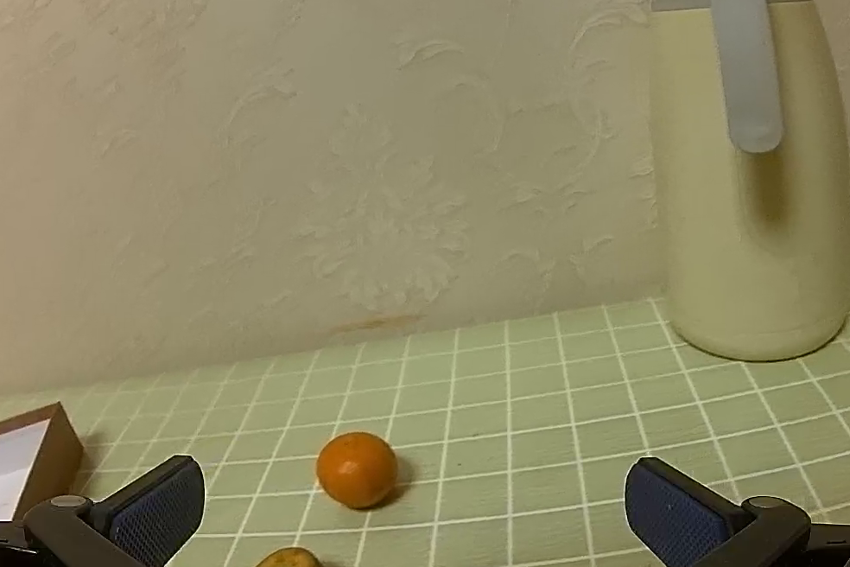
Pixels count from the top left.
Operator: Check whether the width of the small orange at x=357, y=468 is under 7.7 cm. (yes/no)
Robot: Yes.
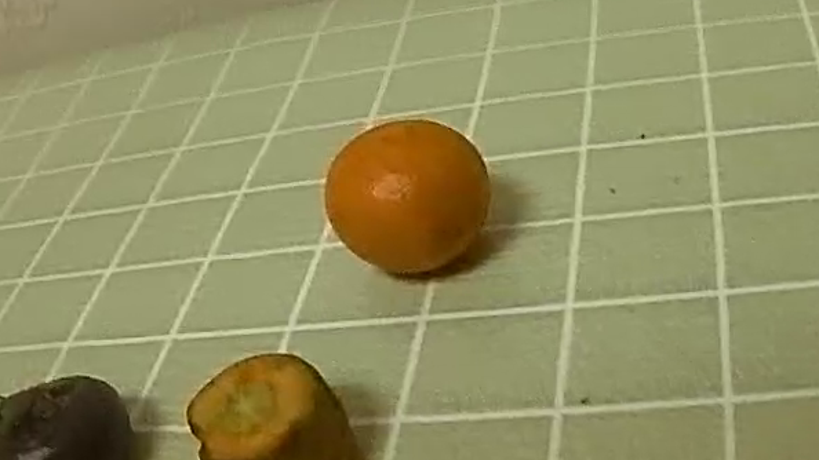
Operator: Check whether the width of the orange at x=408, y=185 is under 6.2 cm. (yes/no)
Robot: Yes.
